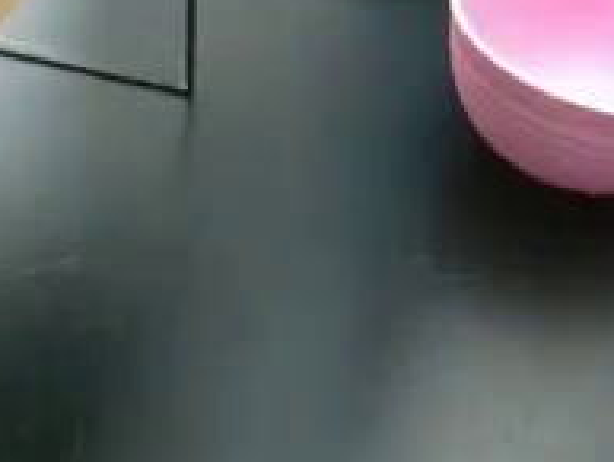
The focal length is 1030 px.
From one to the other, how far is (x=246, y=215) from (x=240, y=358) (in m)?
0.080

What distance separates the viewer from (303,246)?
445 mm

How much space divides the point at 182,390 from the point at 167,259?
69mm

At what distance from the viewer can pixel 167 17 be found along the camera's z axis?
56.1 centimetres

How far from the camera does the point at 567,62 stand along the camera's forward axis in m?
0.522

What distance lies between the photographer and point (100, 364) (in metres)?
0.389

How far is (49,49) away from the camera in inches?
20.94

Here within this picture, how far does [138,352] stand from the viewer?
0.396 m

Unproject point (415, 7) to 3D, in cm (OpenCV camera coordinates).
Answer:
(5.8, -12.0, 58.7)

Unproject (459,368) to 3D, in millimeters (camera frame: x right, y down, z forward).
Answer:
(59, 54, 404)

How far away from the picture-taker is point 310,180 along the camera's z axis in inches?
18.78

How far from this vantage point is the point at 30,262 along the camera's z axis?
16.74 inches

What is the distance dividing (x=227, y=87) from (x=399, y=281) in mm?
149

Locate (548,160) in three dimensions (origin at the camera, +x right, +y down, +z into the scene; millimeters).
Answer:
(101, -28, 450)

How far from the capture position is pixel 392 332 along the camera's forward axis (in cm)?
41.5
